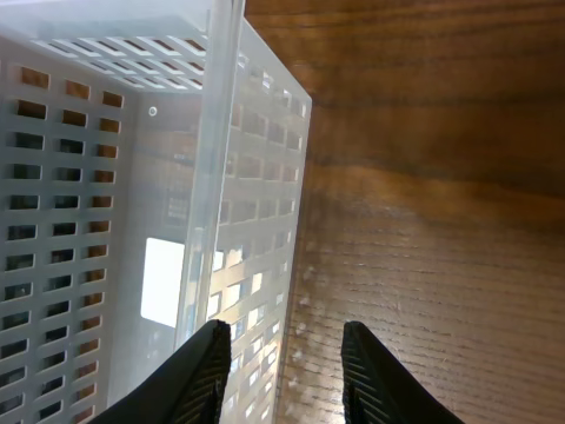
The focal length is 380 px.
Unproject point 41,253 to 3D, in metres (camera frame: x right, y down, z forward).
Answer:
(-0.121, 0.021, 0.191)

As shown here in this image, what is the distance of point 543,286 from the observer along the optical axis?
0.14m

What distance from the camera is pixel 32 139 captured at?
0.583ft

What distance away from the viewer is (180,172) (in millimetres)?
206

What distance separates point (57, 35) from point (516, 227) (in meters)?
0.20

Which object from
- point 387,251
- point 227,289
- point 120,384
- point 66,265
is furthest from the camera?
point 120,384

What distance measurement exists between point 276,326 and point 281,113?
0.09 metres

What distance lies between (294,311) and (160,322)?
0.273 feet

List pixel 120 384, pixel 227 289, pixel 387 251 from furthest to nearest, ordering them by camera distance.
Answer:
pixel 120 384 → pixel 387 251 → pixel 227 289

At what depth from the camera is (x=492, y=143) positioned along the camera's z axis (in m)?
0.15

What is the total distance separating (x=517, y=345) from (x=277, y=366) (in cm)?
10.4

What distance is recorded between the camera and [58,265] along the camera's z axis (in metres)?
0.20

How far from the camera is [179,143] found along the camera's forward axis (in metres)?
0.20

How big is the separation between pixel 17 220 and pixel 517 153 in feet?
0.72

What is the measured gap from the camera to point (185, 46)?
14.9 centimetres

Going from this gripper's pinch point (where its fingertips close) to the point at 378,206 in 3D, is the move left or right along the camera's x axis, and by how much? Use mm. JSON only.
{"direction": "right", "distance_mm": 41}

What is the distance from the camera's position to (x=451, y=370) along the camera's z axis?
15.6cm

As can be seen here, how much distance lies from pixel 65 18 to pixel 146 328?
0.16 m

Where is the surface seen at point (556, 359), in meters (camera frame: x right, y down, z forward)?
(0.103, 0.055, 0.142)

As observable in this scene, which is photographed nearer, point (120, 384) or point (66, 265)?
point (66, 265)

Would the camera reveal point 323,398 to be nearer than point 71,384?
Yes

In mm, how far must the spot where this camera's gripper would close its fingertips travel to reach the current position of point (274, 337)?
83

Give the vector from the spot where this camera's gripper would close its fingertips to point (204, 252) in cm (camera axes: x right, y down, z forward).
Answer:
(-2.1, -2.4, 0.8)

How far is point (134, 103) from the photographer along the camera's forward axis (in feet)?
0.70

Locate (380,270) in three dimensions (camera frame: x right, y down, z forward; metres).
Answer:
(0.043, 0.025, 0.166)

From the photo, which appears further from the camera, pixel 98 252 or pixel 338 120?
pixel 98 252

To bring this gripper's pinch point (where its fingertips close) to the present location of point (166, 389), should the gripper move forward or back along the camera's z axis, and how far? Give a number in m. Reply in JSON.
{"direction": "back", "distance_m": 0.035}
